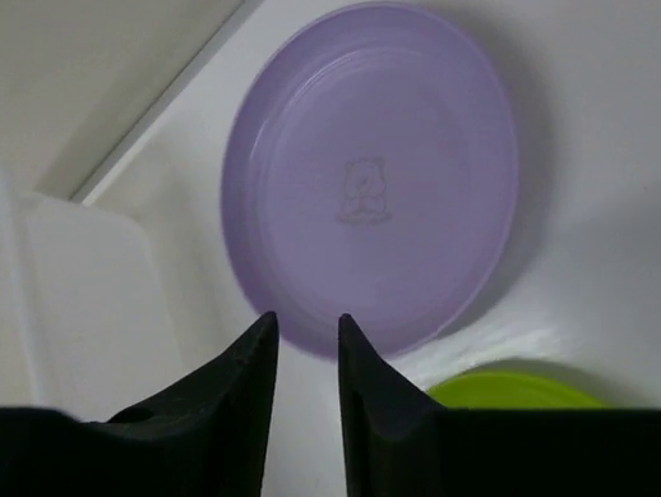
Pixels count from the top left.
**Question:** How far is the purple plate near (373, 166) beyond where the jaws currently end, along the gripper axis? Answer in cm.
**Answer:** 14.7

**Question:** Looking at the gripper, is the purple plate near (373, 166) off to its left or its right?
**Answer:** right

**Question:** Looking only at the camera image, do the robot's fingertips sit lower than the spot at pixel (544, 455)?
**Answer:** no

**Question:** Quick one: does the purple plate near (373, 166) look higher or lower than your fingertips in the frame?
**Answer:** higher

